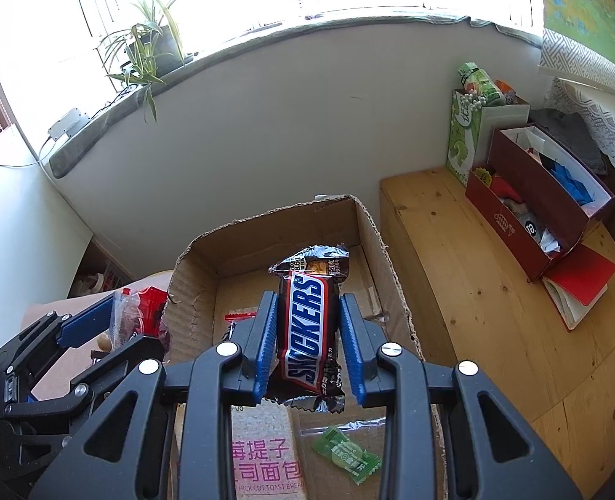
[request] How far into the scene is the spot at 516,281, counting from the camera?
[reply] Somewhere near 415 mm.
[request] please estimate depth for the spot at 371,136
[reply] Somewhere near 580 mm.
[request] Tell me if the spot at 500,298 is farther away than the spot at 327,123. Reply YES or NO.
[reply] NO
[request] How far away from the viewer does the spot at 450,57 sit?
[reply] The camera is 411 mm from the spot at 450,57.
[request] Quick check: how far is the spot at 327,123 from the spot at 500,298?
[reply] Just about 536 mm.
